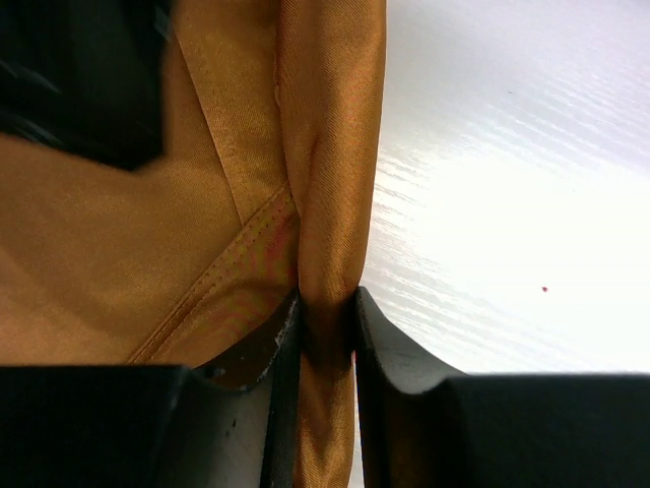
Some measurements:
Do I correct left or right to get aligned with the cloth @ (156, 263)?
left
